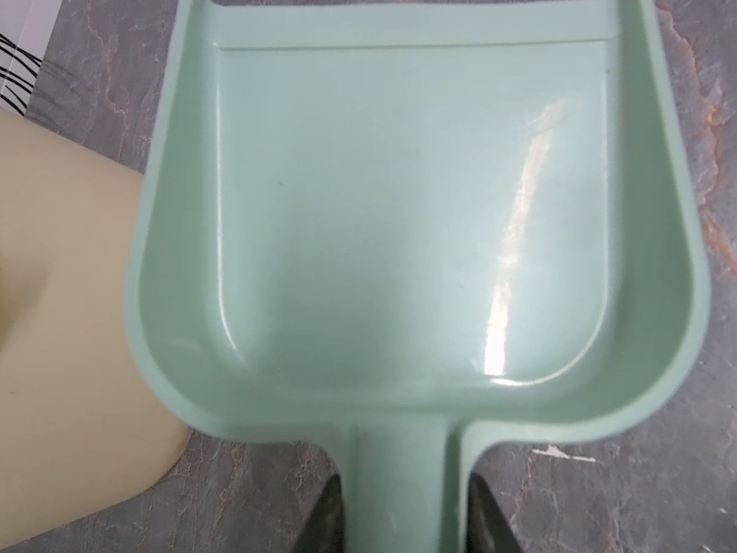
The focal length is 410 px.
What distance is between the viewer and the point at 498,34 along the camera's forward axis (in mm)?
126

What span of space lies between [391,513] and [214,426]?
1.61 inches

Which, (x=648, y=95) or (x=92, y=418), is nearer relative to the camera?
(x=648, y=95)

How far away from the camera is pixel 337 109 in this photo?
0.432ft

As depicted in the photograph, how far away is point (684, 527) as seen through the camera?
0.495 feet

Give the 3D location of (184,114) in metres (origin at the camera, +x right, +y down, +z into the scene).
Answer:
(-0.054, -0.046, 0.126)

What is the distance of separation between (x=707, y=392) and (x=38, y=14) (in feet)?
2.184

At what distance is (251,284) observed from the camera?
130mm

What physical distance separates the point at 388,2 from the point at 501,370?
0.782 feet

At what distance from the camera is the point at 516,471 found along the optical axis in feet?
0.598

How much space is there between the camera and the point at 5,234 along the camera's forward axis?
160 mm

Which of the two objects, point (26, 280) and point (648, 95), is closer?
point (648, 95)

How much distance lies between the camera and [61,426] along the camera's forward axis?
0.195m

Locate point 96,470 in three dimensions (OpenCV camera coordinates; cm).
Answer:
(-13.4, 8.9, 21.9)

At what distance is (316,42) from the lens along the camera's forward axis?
0.440 feet

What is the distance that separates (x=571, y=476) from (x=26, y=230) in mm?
240

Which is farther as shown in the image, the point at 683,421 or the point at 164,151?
the point at 683,421
